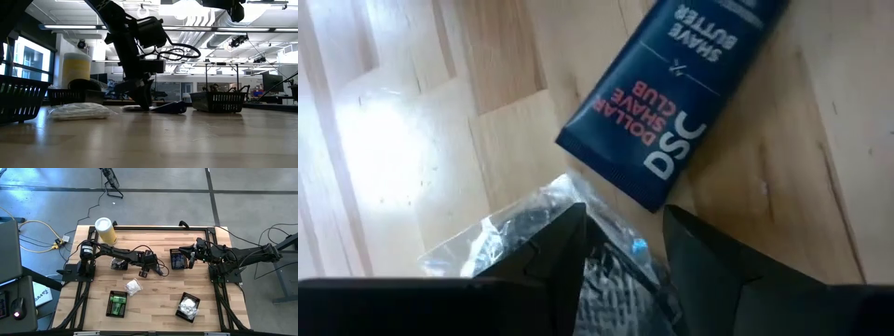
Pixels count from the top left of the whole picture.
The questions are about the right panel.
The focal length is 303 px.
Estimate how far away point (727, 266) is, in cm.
6.3
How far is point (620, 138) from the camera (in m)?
0.104
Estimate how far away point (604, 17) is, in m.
0.116
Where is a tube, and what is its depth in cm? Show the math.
Location: (680, 89)
Edge pixels: (624, 46), (722, 108)
Size in pixels = √((722 - 624)² + (108 - 46)²) = 116 px
True size ≈ 3.7 cm
Distance from the camera = focal length × true size / size in pixels = 303 × 3.7 / 116 = 9.7 cm
